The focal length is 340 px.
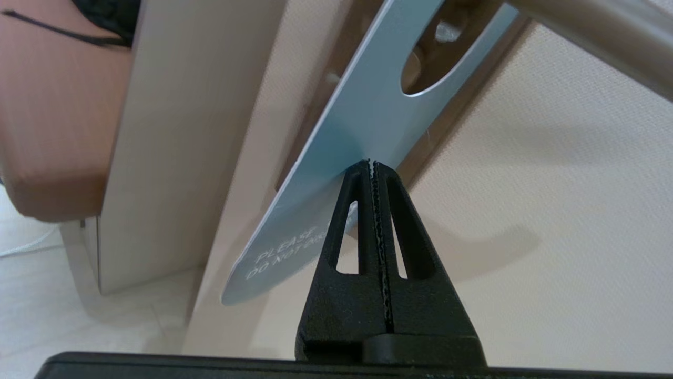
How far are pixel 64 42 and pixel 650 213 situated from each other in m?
1.273

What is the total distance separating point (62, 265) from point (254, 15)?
870 mm

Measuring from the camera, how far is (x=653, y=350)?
0.194 m

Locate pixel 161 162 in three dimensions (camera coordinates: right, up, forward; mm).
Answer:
(-387, 53, 759)

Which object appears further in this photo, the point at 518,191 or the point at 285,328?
the point at 285,328

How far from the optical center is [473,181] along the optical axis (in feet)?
0.600

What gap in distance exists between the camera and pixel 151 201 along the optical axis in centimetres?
82.1

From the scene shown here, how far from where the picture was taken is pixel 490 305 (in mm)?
223

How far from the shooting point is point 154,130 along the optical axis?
2.284ft

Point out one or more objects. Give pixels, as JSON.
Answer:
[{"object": "door handle", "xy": [604, 41]}]

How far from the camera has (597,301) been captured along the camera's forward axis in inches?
7.53

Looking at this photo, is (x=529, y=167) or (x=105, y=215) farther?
(x=105, y=215)

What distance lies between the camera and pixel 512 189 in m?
0.177

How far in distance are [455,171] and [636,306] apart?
0.409ft

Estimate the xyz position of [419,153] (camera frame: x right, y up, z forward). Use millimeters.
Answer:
(45, 18, 185)

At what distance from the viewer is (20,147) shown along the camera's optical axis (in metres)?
0.681

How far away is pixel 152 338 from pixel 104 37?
0.882m

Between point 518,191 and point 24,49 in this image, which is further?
point 24,49
